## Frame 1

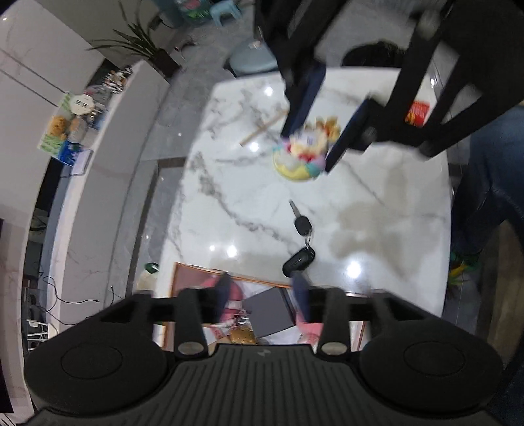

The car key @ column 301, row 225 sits 42.4 cm from the camera.
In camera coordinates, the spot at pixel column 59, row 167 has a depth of 98.1 cm.
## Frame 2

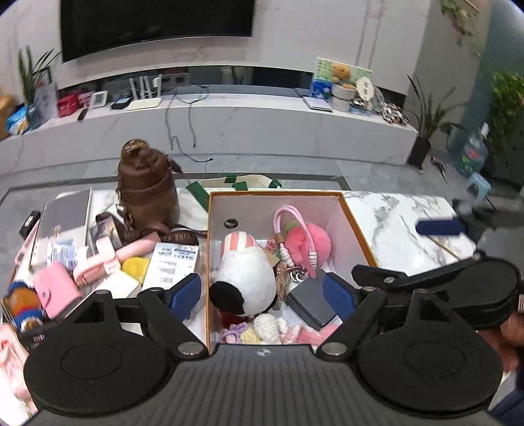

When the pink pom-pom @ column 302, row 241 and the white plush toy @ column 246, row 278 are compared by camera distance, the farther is the pink pom-pom.
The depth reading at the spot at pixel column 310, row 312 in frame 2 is 31.7 cm.
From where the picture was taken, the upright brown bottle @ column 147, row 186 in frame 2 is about 33.7 cm away.
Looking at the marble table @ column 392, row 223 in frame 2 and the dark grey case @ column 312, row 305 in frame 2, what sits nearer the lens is the dark grey case.
